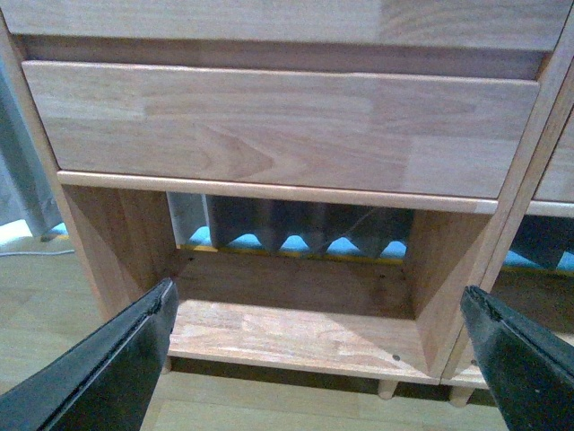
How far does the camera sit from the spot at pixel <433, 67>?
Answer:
roughly 14.1 in
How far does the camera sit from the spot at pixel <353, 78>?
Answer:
roughly 14.2 in
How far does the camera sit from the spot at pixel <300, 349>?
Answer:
roughly 26.0 in
